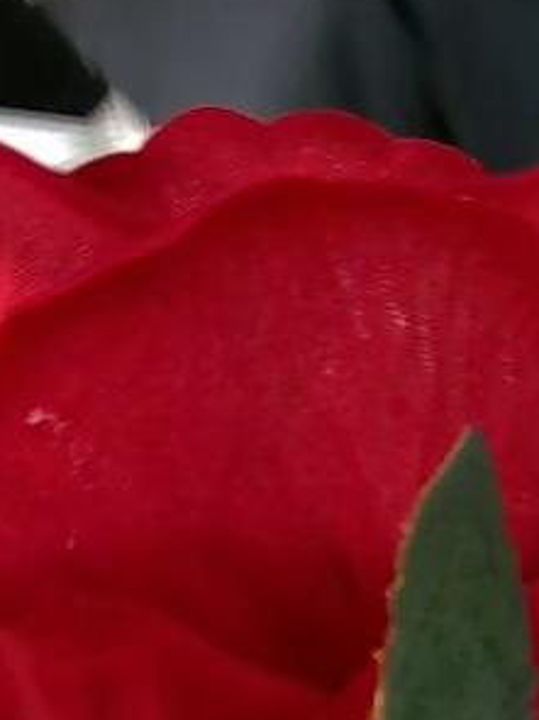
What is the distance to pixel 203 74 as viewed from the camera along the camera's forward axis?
1865mm

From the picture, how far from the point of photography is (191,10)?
1.981 meters

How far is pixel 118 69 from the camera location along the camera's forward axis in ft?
6.503

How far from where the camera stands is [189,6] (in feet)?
6.542
